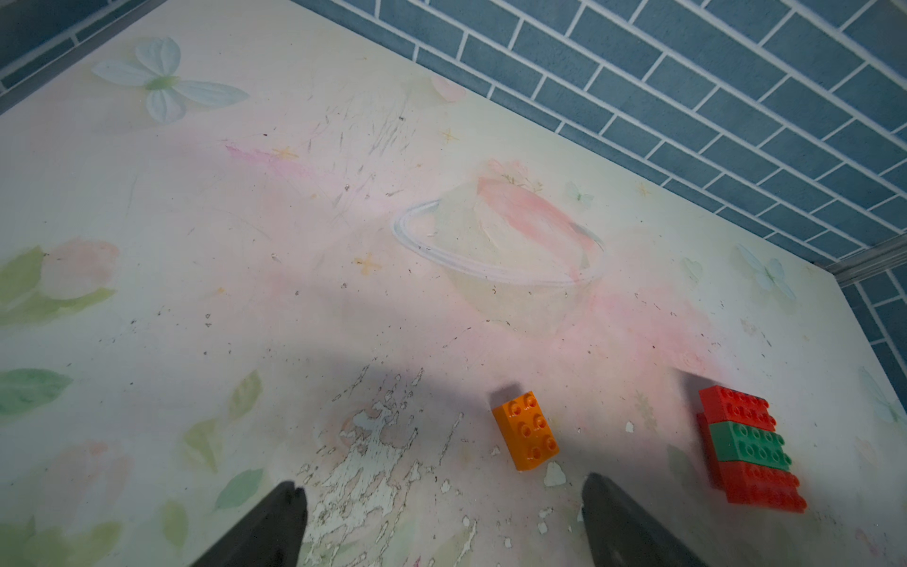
| the orange brick at [527, 431] L/R | right |
